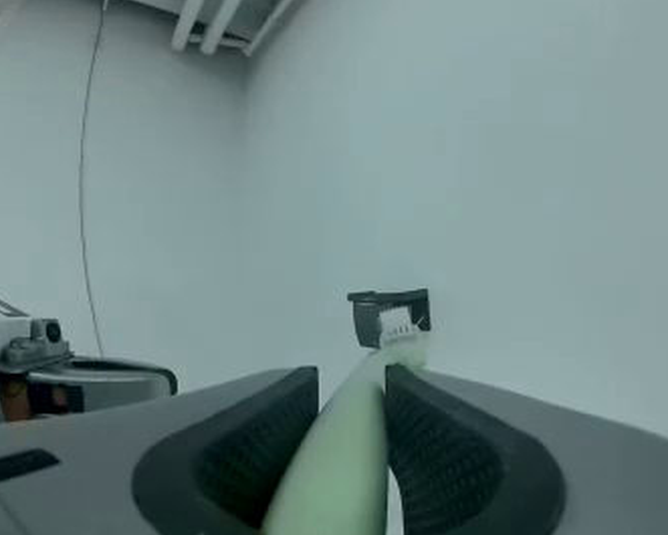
### Does the surface at [212, 27] appear deeper in the image than the surface at [503, 140]? Yes or no?
yes

### So how far away from us is the surface at [531, 301] in this picture?
Somewhere near 50.7 centimetres.

### The surface at [531, 301] is how far from the surface at [519, 158]?
roughly 27.7 centimetres

### Is the surface at [449, 172] located more distant from the camera compared to the surface at [73, 202]? Yes or no?
no

### How far are the surface at [537, 362] and the surface at [212, 27] from each other?
191.3 centimetres or so.

### Depth to the surface at [519, 158], please.
The depth is 50.6 centimetres.

### Measure the surface at [503, 140] to the surface at [449, 172], straight line.
14.2 centimetres or so.

